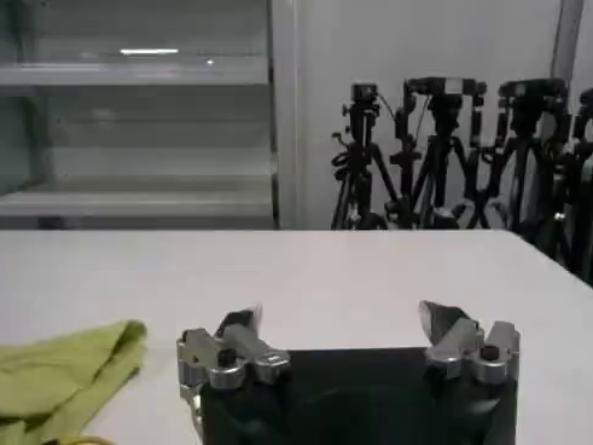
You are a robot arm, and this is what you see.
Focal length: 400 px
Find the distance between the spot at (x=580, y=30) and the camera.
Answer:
1.483 meters
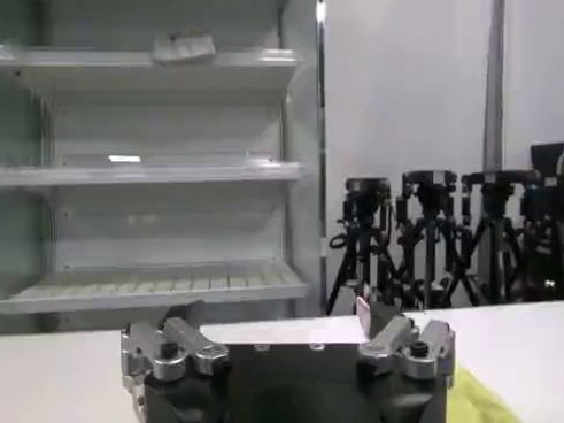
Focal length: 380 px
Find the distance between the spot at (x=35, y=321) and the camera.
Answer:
1.275 meters
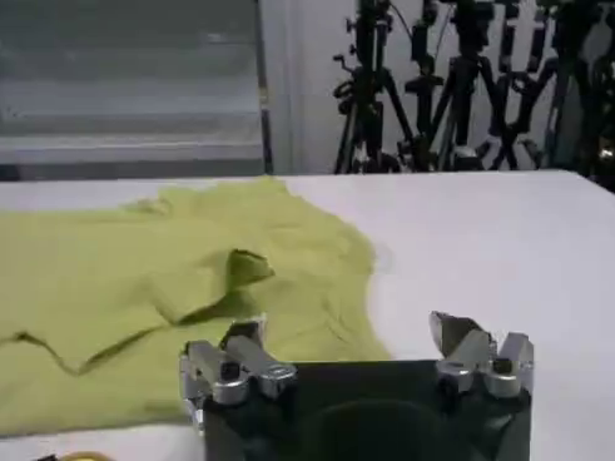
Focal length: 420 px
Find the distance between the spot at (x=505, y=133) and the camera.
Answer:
1.195 meters
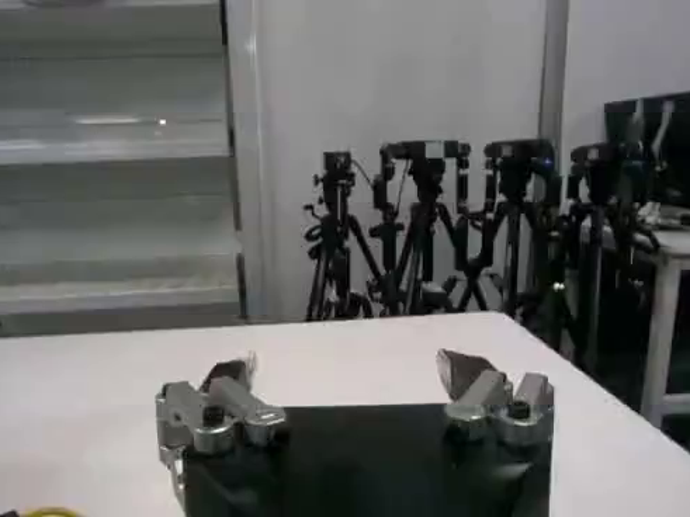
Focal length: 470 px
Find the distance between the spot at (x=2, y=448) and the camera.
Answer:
0.425 meters
